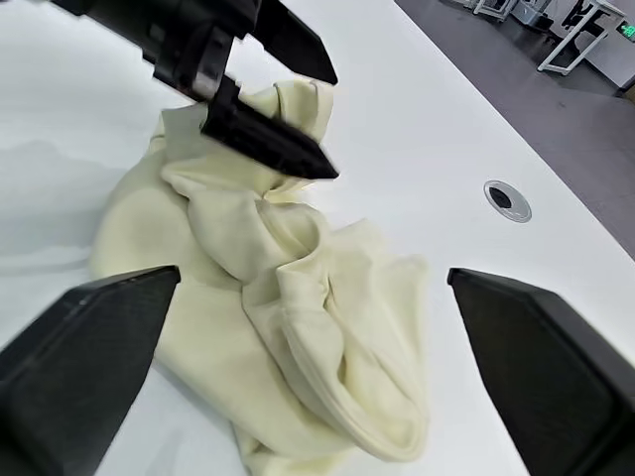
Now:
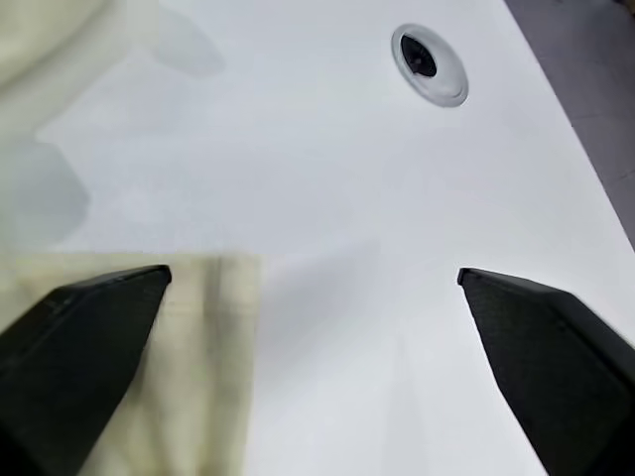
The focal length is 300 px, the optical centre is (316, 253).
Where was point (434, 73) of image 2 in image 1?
[510, 206]
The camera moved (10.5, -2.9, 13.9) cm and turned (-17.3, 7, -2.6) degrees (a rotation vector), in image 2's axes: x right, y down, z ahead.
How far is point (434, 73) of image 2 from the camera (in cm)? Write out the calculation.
Match in image 1: (510, 206)
Lens distortion: small
With the camera's turn undone = (510, 206) rotated by (17.3, -7, 2.6) degrees = (480, 121)
Parallax in y = 121 − 73 = 48 px
Pixels from centre = 121 − 253 = -132 px
Depth = (focal length × move down − pixels from centre × move ahead) / parallax = (300 × (-2.9) − (-132) × 13.9) / 48 = (-870 − (-1834.8)) / 48 = 964.8 / 48 = 20.1 cm
